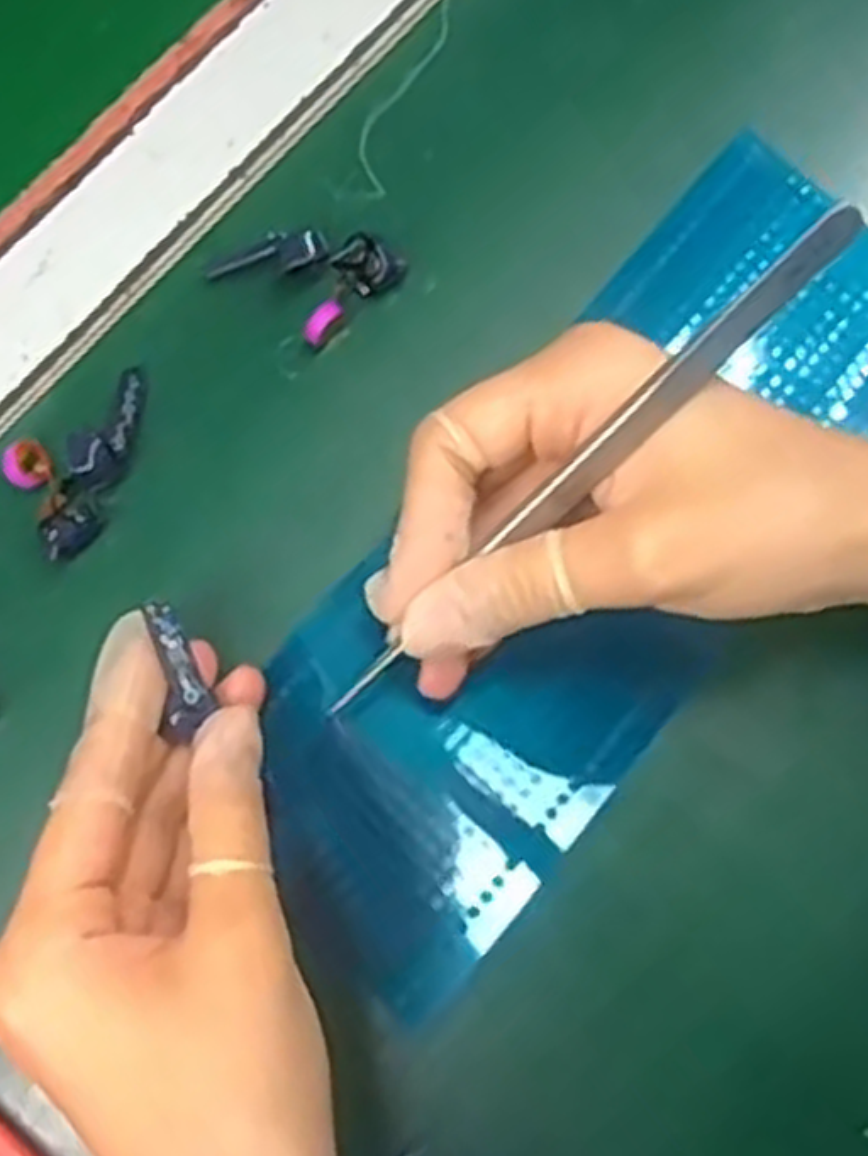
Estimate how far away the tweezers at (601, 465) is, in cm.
26.7
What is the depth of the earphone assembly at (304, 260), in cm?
34.0
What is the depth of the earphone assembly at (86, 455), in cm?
32.8
